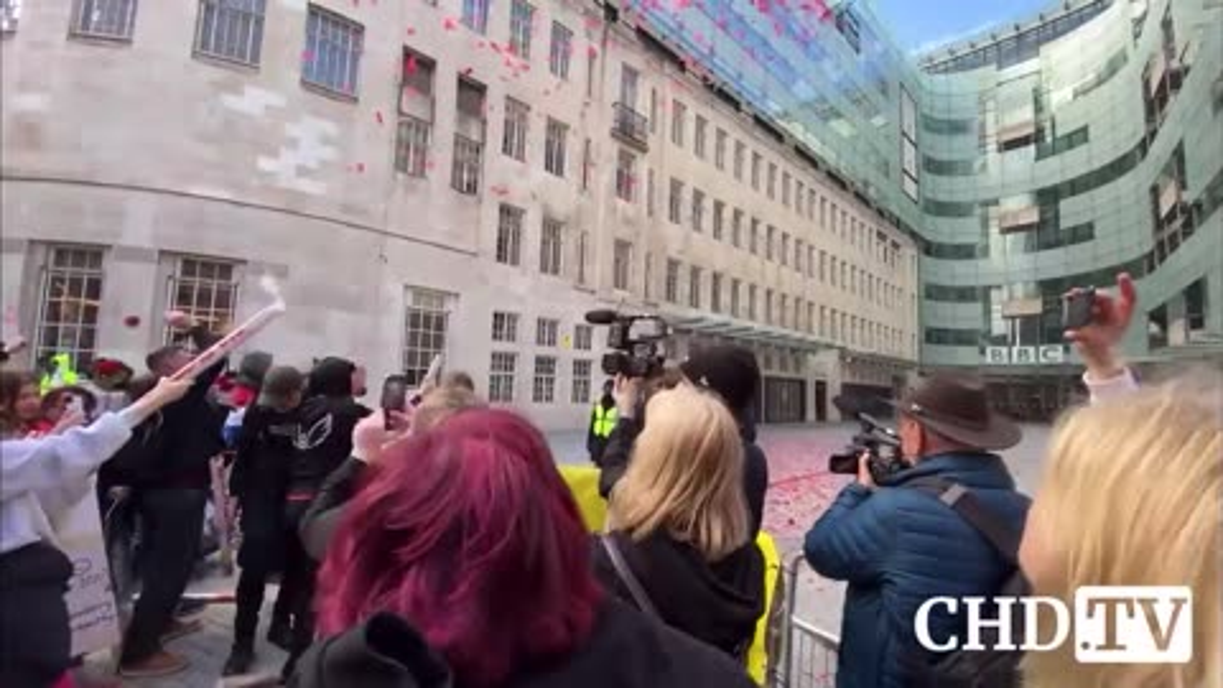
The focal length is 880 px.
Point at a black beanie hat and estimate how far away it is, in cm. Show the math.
Location: (727, 375)
Edge pixels: (689, 358), (758, 391)
Apparent span = sqrt((758 - 689)^2 + (391 - 358)^2) = 76 px
Actual span: about 27.5 cm
Distance from the camera = focal length * actual span / apparent span = 880 * 27.5 / 76 = 318.4 cm
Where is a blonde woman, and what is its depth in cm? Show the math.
Location: (686, 523)
Edge pixels: (673, 391), (696, 638)
Apparent span = sqrt((696 - 673)^2 + (638 - 391)^2) = 248 px
Actual span: about 63.2 cm
Distance from the camera = focal length * actual span / apparent span = 880 * 63.2 / 248 = 224.3 cm
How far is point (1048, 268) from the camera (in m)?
2.49
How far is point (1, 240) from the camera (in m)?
1.81
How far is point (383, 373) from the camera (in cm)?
253.5
